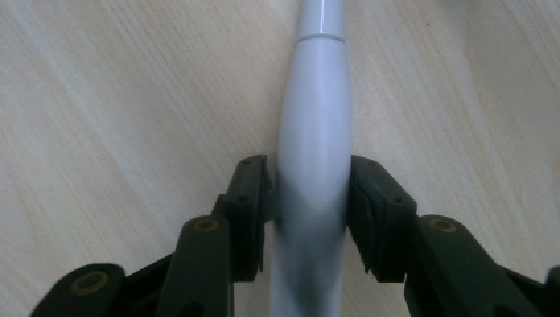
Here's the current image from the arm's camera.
Input: farther from camera: the point at (20, 292) or the point at (241, 177)? Reply in plain English.
Output: The point at (20, 292) is farther.
Input: farther from camera: the point at (291, 214) or the point at (70, 81)? Reply in plain English.
Output: The point at (70, 81) is farther.
Input: How much distance separates the camera from the point at (259, 280), in inches? Round it. Reply in plain English.
Output: 4 inches from the camera.
Input: Compute the depth of the point at (538, 49) in camera coordinates. Give it in inches. Round it. Reply in plain English.
Output: That's 4 inches.
